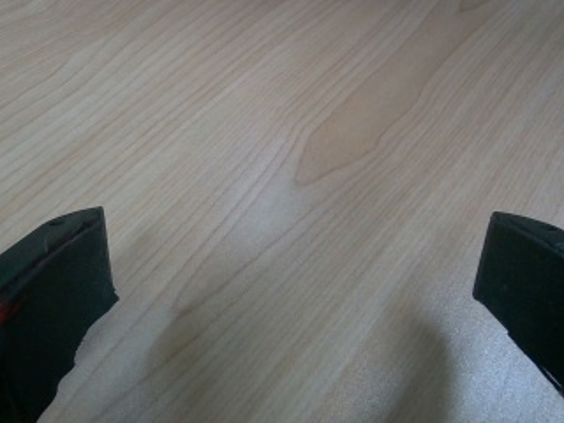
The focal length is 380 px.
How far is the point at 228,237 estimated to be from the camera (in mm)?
125

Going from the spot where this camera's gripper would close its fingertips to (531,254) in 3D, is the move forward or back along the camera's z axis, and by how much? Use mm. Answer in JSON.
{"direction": "back", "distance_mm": 37}

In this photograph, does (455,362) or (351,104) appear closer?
(455,362)

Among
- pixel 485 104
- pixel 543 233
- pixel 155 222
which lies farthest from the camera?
pixel 485 104

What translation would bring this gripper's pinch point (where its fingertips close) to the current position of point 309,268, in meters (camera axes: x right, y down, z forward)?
(0.006, 0.010, 0.005)

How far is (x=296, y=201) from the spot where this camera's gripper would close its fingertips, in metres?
0.02

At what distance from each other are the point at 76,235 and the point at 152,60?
12.8cm

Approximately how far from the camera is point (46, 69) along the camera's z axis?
173mm

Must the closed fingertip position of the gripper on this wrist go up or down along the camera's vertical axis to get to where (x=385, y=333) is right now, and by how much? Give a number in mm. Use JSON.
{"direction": "down", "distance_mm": 27}

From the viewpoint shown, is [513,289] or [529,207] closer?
[513,289]

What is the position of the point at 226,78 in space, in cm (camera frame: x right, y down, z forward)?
(-2.5, -5.8, 16.6)

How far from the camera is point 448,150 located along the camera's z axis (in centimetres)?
14.2

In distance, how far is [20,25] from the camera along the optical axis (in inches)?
7.60

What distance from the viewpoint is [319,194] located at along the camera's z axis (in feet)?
0.44

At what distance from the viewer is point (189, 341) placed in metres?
0.11

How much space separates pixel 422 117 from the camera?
151mm

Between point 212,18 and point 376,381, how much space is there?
17.7 cm

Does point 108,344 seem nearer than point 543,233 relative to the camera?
No

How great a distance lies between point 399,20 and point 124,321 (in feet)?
0.58

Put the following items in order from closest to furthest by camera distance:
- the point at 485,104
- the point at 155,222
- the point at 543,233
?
the point at 543,233 < the point at 155,222 < the point at 485,104

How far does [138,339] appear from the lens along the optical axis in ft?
0.35

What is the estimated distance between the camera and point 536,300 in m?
0.08

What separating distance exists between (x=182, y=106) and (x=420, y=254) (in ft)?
0.35

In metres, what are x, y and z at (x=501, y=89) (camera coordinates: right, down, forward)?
(0.088, -0.049, 0.159)

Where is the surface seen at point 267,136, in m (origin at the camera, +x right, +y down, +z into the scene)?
(-0.006, -0.029, 0.148)

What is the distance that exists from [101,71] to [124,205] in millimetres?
79

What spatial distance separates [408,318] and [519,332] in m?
0.03
